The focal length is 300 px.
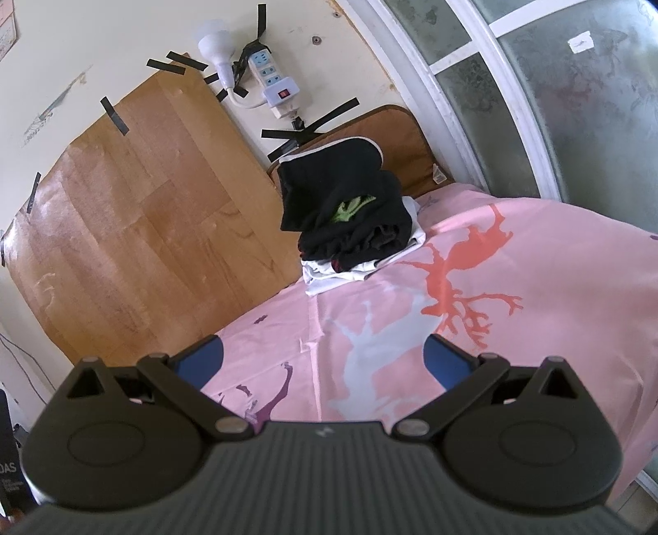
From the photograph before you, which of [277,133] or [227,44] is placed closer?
[227,44]

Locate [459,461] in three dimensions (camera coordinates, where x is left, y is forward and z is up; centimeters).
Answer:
(-2.5, 4.3, -3.6)

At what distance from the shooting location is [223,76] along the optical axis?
0.486 m

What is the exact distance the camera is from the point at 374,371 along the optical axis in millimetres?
270

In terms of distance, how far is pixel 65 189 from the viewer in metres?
0.518

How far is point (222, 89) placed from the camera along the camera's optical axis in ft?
1.801

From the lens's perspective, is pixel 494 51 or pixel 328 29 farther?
pixel 328 29

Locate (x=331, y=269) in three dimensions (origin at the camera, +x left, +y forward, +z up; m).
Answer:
(-0.014, 0.490, -0.010)

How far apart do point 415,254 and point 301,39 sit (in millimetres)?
529

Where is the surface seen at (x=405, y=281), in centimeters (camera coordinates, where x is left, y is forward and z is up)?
(-10.3, 37.0, -2.3)

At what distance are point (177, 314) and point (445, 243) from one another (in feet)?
1.902

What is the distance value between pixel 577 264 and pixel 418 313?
0.173 meters

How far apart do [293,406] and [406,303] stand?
0.543 feet

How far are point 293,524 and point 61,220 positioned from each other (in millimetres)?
813

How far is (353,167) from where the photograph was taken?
18.63 inches

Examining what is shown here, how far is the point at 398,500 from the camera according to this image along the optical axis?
3.6 cm

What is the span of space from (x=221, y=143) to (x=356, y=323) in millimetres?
454

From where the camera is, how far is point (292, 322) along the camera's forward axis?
0.464m

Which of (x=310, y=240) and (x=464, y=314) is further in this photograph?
(x=310, y=240)

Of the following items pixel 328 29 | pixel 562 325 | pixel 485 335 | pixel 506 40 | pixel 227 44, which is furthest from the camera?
pixel 328 29

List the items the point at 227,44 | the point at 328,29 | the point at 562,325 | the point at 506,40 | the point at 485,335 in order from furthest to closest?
the point at 328,29
the point at 227,44
the point at 506,40
the point at 485,335
the point at 562,325

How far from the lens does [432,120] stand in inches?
23.60

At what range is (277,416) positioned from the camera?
280mm
